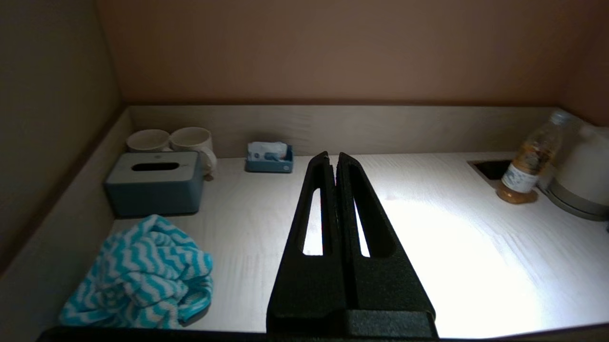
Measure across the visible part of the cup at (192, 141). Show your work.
Real size ≈ 11.6 cm
Endpoints: (177, 130), (216, 160)
Apparent size = √((216 − 177)² + (160 − 130)²) = 49 px
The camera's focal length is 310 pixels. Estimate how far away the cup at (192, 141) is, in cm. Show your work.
Distance from the camera = focal length × real size ÷ apparent size = 310 × 11.6 ÷ 49 = 73.4 cm
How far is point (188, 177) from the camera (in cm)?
58.3
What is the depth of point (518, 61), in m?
0.800
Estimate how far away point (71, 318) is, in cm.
40.1
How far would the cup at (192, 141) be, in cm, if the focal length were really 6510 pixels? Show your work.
Distance from the camera = focal length × real size ÷ apparent size = 6510 × 11.6 ÷ 49 = 1541.1 cm
